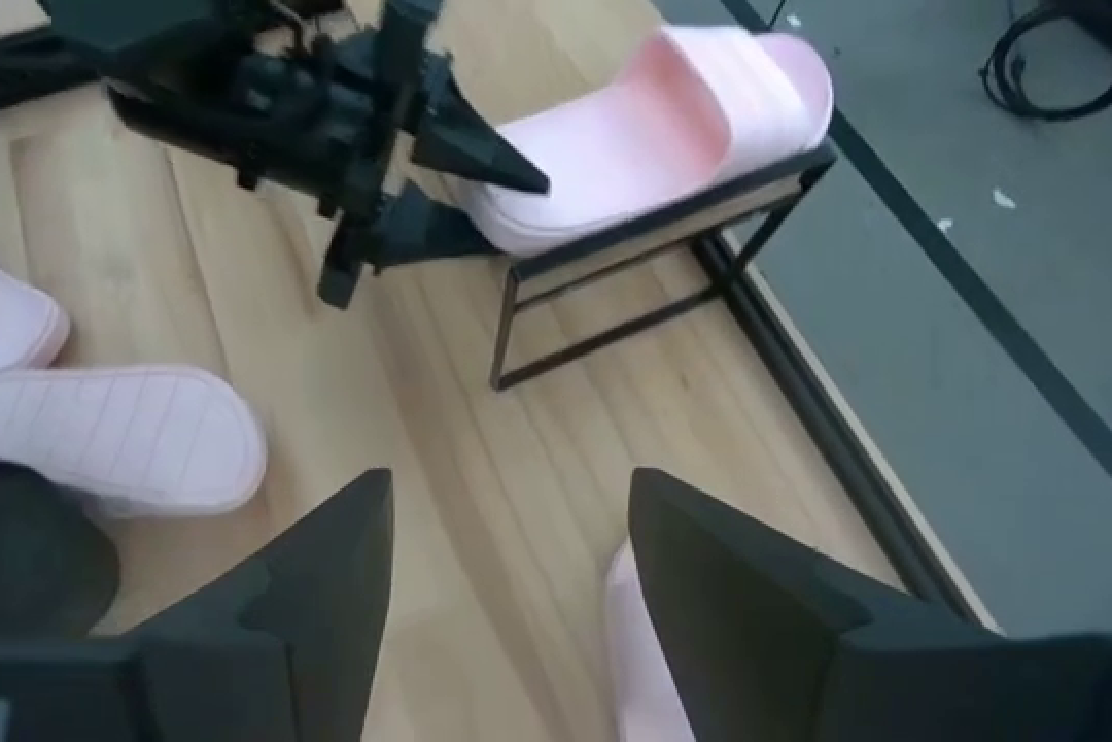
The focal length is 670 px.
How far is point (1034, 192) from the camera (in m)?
1.641
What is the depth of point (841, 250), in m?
1.578
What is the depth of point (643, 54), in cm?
36.9
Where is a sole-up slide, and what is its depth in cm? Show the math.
Location: (141, 433)
Endpoints: (103, 369), (103, 514)
Apparent size = 514 − 369 = 145 px
Actual size ≈ 9.8 cm
Depth = focal length × actual size / apparent size = 670 × 9.8 / 145 = 45.3 cm
